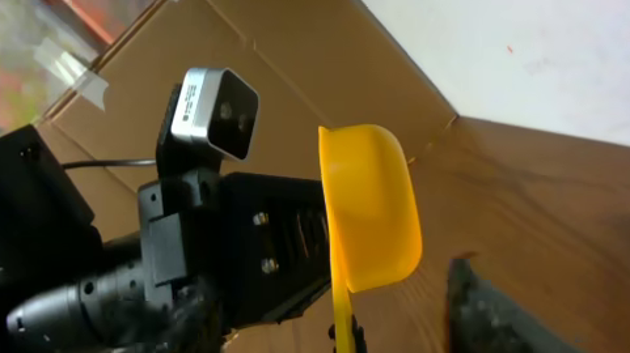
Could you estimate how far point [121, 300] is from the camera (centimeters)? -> About 19.6 cm
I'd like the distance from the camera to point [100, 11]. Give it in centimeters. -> About 82.6 cm
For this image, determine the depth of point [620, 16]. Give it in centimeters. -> About 37.0 cm
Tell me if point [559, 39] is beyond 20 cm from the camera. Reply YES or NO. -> YES
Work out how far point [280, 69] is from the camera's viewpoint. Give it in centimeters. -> About 85.2 cm
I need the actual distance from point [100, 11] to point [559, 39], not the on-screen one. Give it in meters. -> About 0.807 m
